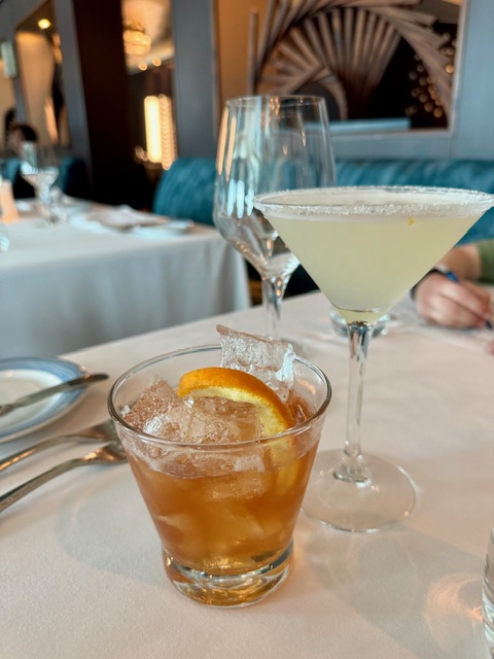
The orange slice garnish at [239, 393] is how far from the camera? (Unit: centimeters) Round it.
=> 30 cm.
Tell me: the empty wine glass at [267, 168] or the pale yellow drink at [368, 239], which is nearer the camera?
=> The pale yellow drink.
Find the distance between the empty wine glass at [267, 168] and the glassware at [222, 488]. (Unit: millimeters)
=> 291 mm.
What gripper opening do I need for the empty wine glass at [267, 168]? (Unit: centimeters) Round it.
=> 8 cm.
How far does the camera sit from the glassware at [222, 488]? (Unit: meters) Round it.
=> 0.28 m.
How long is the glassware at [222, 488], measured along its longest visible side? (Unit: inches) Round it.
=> 4 in.
